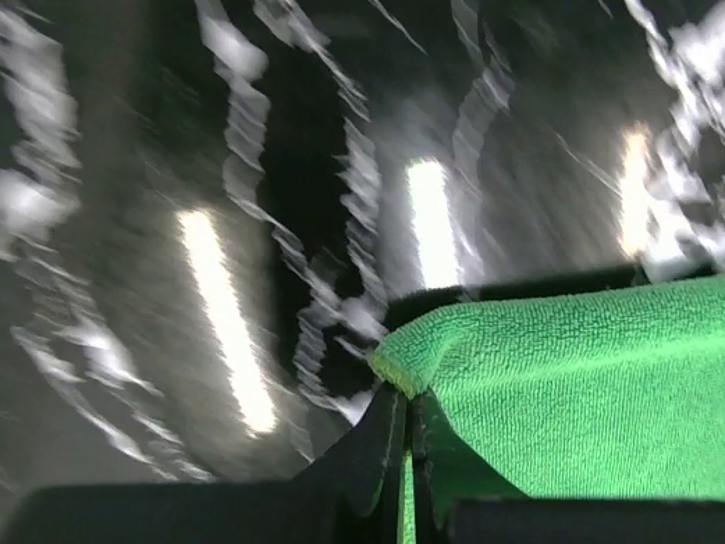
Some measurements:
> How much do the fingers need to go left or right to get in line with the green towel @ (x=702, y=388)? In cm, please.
Right: 8.8 centimetres
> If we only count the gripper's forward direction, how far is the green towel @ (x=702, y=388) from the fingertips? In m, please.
Roughly 0.011 metres
